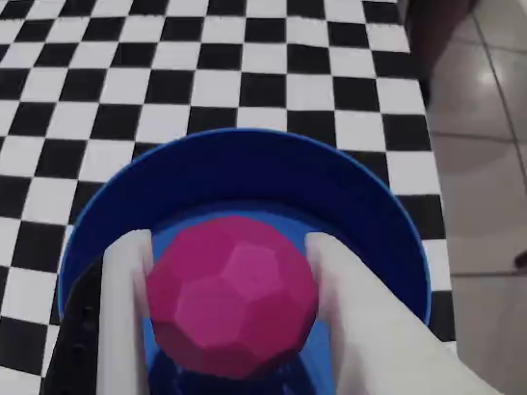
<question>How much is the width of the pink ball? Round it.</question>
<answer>~3cm</answer>
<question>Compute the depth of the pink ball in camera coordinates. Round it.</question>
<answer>~9cm</answer>
